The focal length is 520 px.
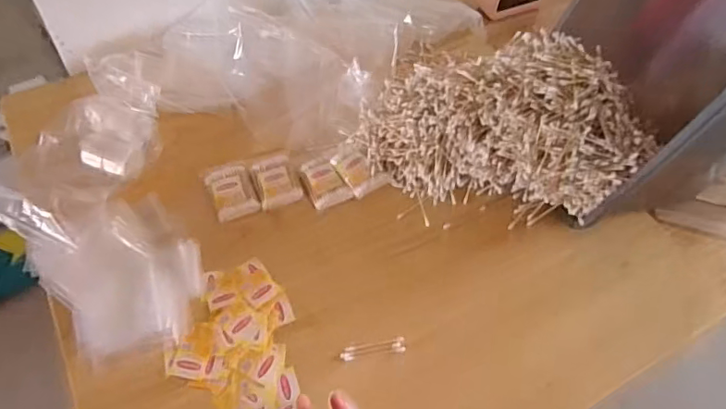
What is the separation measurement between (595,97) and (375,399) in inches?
19.11

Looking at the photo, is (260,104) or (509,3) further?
(509,3)

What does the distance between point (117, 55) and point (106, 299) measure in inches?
15.17

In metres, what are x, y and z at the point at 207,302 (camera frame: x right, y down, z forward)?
(-0.190, 0.120, 0.641)

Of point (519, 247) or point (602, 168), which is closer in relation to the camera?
point (602, 168)

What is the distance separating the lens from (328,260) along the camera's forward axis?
0.68m

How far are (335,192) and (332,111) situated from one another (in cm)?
14.8

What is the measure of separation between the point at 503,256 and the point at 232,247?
1.200 ft

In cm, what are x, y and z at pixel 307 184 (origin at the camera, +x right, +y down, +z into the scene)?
(-7.7, -2.8, 73.0)

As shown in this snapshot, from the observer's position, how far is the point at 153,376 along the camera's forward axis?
0.59 meters

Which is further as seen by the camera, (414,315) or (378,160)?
(378,160)

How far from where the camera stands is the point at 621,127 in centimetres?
69.2

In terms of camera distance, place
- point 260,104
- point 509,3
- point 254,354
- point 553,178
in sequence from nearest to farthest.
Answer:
point 254,354 < point 553,178 < point 260,104 < point 509,3

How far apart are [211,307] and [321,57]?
1.411ft

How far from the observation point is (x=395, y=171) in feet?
2.43

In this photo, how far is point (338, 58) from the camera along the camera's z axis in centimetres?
84.4

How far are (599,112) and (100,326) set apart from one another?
0.68 metres

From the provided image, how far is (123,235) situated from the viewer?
64.9cm

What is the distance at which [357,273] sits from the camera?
2.215 ft

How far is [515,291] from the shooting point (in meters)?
0.70

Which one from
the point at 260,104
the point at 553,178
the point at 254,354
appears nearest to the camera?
the point at 254,354

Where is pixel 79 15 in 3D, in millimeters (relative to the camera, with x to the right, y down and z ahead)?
(-423, -283, 784)

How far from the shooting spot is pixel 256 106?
0.80 metres
